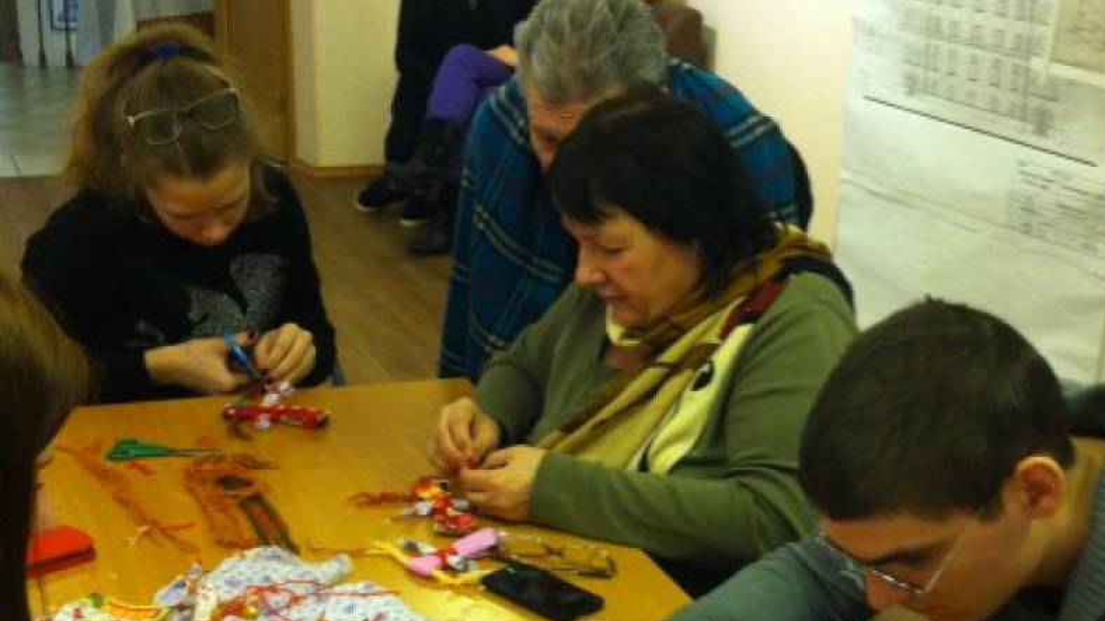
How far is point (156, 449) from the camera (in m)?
2.082
